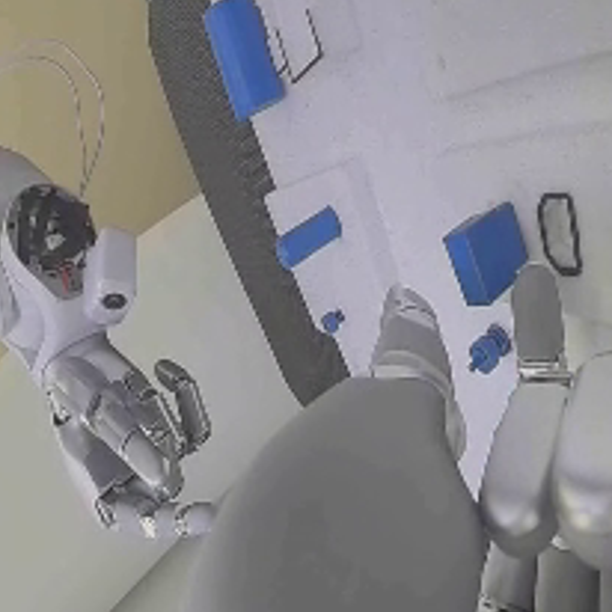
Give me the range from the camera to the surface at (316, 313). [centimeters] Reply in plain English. Seen from the camera, the surface at (316, 313) lies at a depth of 34.5 cm.
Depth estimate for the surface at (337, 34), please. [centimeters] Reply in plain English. From the viewpoint of this photo, the surface at (337, 34) is 16.4 cm away.
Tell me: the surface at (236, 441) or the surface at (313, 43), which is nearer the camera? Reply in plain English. In this photo, of the surface at (236, 441) and the surface at (313, 43), the one closer to the camera is the surface at (313, 43).
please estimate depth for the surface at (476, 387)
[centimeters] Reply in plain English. The surface at (476, 387) lies at roughly 19.9 cm from the camera.
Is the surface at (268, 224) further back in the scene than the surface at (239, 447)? No.
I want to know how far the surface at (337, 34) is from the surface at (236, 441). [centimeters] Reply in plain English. The actual distance between the surface at (337, 34) and the surface at (236, 441) is close to 171.3 cm.
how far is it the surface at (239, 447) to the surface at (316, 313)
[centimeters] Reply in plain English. Measured in 3D, the distance from the surface at (239, 447) to the surface at (316, 313) is 153.8 cm.
